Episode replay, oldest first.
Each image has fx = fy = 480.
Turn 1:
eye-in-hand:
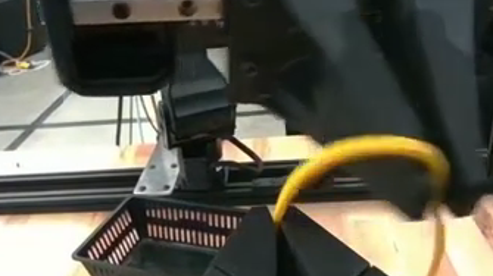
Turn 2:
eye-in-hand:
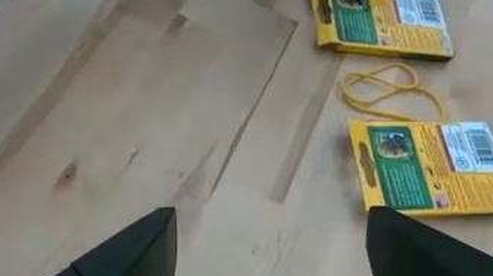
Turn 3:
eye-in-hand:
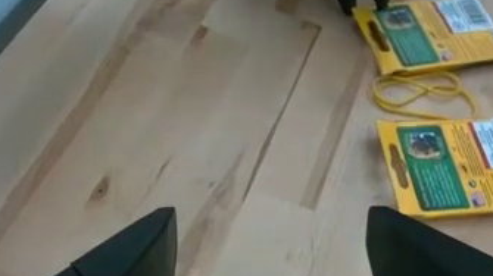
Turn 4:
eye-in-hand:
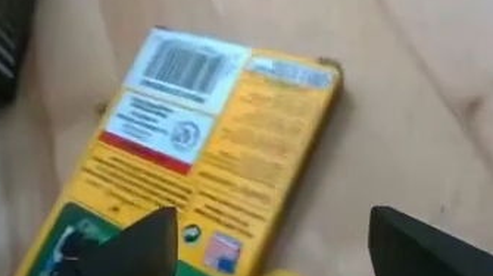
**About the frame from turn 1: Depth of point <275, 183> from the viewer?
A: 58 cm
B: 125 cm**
A

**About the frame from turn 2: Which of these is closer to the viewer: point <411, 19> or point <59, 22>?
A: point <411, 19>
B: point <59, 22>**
B

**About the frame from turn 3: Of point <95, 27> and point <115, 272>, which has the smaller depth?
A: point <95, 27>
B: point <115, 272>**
B

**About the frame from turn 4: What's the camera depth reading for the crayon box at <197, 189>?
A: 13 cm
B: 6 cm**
A

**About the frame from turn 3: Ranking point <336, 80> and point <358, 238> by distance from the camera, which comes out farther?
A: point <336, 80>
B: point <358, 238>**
A

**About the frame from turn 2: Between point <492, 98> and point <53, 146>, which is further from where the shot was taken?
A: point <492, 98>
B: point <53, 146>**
A

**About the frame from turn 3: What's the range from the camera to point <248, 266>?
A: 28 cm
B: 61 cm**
A

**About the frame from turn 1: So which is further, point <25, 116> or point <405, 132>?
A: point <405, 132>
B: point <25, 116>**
B

